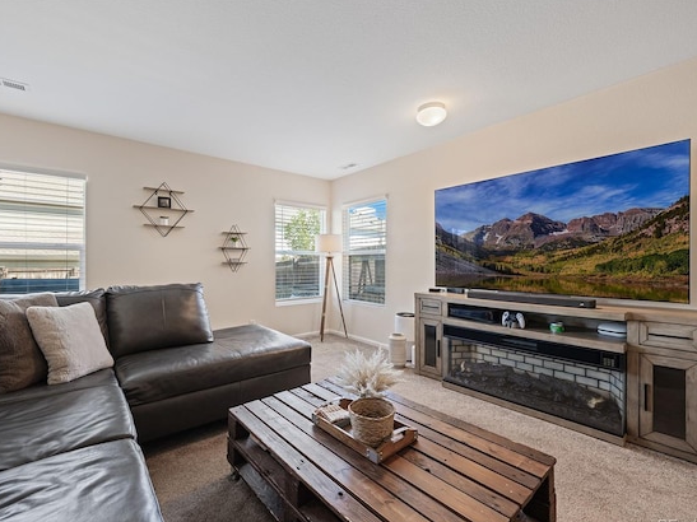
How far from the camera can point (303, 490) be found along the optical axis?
46.8 inches

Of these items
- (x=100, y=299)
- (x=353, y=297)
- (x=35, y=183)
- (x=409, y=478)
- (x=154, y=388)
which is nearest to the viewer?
(x=409, y=478)

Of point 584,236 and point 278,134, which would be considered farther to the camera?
point 278,134

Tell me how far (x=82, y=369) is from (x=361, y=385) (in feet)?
5.56

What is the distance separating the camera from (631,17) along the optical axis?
185 centimetres

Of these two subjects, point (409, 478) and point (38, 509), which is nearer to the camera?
point (38, 509)

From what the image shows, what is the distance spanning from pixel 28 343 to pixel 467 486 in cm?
232

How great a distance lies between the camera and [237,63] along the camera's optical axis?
6.96 ft

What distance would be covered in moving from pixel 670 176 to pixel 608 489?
1.95m

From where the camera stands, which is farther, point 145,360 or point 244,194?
point 244,194

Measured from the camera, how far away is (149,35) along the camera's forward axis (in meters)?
1.84

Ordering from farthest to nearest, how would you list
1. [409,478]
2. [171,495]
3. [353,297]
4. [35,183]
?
[353,297]
[35,183]
[171,495]
[409,478]

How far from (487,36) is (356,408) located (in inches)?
87.0

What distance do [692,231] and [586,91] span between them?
49.5 inches

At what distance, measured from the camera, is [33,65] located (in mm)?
2057

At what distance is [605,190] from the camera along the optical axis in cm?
243

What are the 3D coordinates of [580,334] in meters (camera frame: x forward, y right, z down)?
(2.35, 1.65, 0.53)

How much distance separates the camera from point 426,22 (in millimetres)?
1831

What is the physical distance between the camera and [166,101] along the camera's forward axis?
8.44 feet

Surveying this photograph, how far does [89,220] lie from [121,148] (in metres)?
0.84

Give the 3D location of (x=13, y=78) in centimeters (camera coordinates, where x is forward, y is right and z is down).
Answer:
(219, -245, -133)

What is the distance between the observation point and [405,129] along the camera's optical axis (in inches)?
127

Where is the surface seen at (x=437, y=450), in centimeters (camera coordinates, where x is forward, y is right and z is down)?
(130, 36, 77)
